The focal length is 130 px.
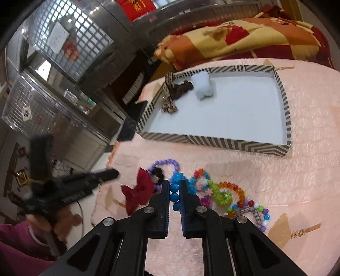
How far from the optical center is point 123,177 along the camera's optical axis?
1.030ft

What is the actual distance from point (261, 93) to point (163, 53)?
13.21 inches

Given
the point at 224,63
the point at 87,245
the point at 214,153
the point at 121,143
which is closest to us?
the point at 87,245

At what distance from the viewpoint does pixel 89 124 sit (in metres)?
1.73

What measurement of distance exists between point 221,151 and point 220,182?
0.06 m

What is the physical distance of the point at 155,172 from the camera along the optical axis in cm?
26.1

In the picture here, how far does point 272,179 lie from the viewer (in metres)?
0.15

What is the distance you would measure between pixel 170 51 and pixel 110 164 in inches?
16.14

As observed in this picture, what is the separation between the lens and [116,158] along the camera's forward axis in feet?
1.20

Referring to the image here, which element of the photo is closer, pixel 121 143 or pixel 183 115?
pixel 183 115

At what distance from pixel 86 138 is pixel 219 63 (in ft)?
7.04

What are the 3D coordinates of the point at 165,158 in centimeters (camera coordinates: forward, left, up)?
(27.5, 1.2, -1.8)

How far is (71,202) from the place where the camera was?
4.48 inches

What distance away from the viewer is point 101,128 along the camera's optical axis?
193.2 centimetres

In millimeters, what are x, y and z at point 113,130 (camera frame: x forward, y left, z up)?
(2104, 1004, 339)

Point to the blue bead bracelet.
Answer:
(174,191)

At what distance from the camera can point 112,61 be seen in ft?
2.23

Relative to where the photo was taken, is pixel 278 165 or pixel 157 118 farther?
pixel 157 118
